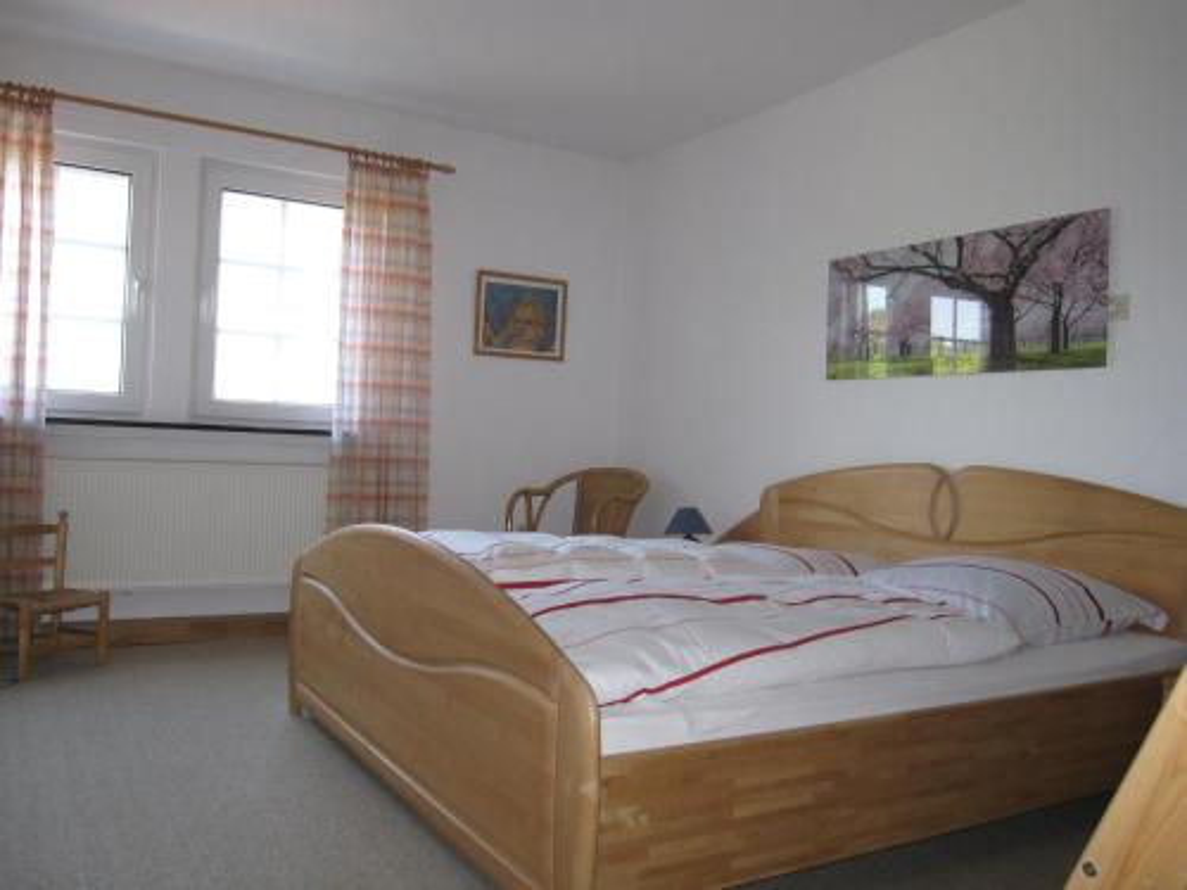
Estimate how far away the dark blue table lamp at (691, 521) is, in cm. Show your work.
Endpoints: (664, 530), (712, 530)
Physical size ≈ 21.8 cm
Apparent size = 712 − 664 = 48 px
Focal length ≈ 970 px
Depth = focal length × physical size / apparent size = 970 × 21.8 / 48 = 440.5 cm
